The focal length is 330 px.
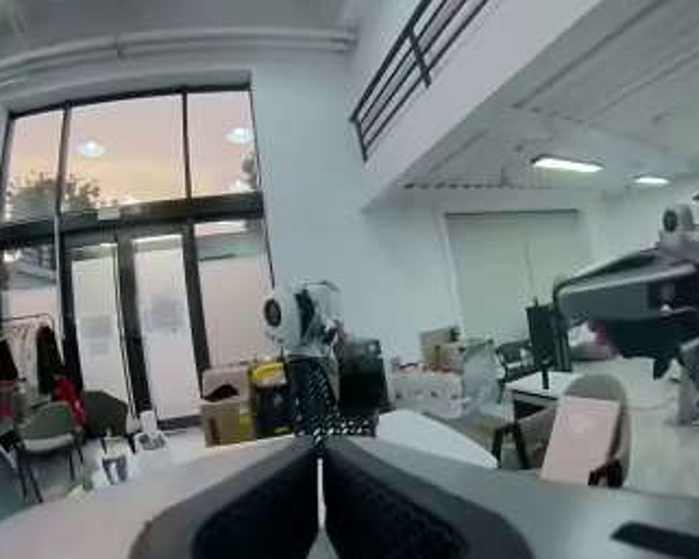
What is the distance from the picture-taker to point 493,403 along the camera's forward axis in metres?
3.729

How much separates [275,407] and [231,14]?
512.7 centimetres

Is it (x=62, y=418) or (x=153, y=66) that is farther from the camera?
(x=153, y=66)

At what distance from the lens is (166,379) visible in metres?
3.372

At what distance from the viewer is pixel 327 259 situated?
3943mm

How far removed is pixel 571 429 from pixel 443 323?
10.946ft

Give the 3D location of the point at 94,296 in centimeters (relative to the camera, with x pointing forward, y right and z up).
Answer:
(316.3, -294.2, -21.4)

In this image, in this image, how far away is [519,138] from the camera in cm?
287.7

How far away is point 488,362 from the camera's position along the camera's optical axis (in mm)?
3779

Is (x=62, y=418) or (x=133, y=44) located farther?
(x=133, y=44)

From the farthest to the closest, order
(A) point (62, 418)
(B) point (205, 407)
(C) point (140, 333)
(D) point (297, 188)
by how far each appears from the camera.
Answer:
(D) point (297, 188) → (C) point (140, 333) → (B) point (205, 407) → (A) point (62, 418)

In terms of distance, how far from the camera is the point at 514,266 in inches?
192.29

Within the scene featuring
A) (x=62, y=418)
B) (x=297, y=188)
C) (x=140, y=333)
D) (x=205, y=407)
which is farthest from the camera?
(x=297, y=188)

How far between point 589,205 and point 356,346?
556.9 cm

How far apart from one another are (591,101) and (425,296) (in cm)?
285.4

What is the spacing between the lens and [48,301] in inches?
116.04

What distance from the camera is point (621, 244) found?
5.245 metres

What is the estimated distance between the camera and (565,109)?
2559 millimetres

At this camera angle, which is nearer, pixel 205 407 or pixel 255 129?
pixel 205 407

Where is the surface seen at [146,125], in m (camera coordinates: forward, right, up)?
(3.607, -2.639, 2.063)

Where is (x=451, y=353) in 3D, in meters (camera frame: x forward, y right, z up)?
(3.824, 1.226, -0.881)

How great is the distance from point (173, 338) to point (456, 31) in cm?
419.0

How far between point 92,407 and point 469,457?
267.7cm
